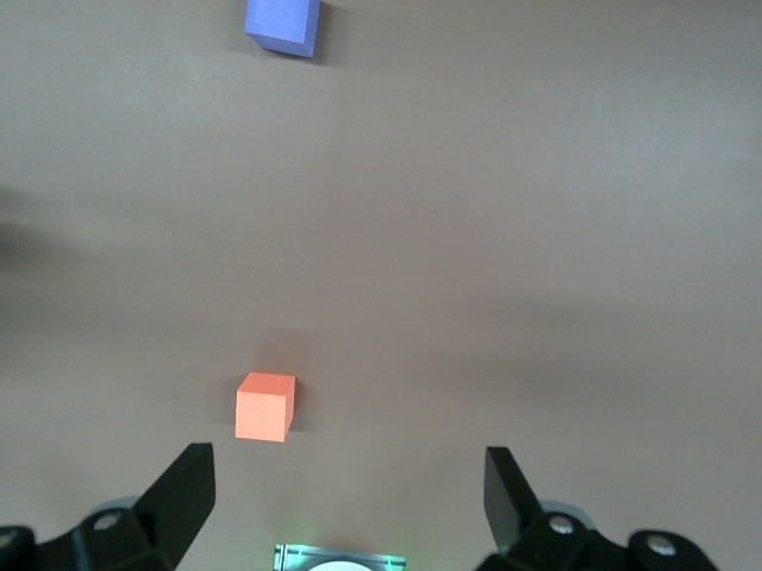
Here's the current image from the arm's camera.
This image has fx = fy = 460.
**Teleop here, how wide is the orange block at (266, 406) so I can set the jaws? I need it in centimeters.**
7cm

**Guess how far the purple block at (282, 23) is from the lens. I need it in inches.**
18in

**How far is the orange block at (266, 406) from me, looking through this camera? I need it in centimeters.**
56cm

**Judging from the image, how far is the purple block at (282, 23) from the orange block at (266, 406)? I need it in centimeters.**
42cm

